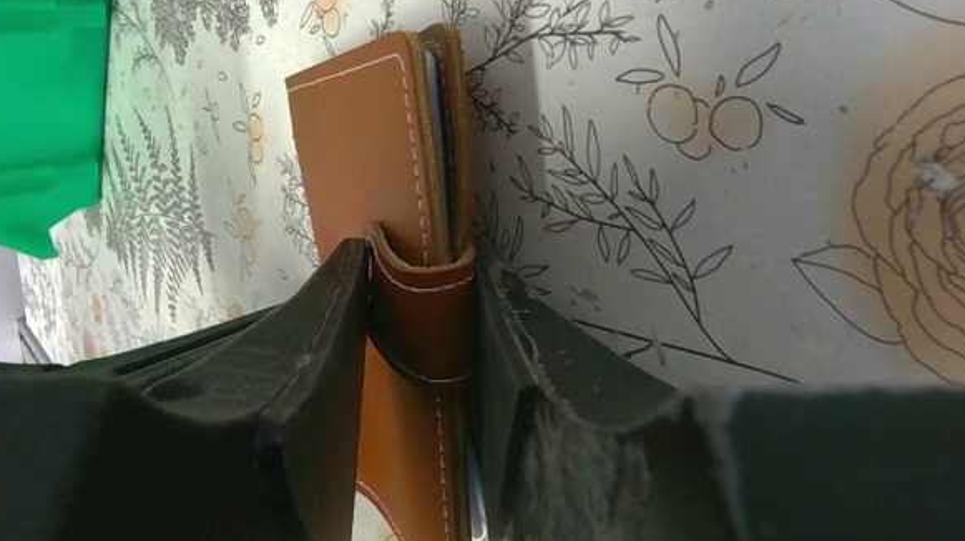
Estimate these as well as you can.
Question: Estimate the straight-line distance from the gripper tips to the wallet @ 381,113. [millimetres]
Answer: 32 mm

